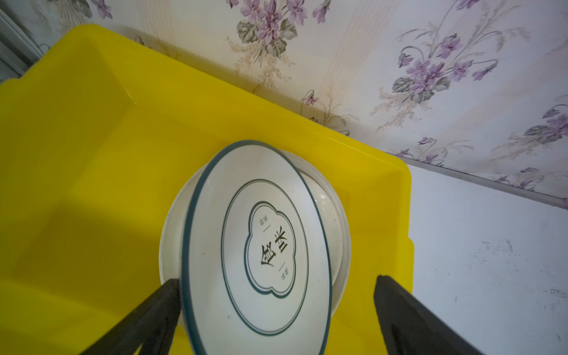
tool tip to the yellow plastic bin seen at (115, 120), in tool frame
Use inches. Left by 8.1 inches, then up by 1.3 inches, then forward by 7.8 inches
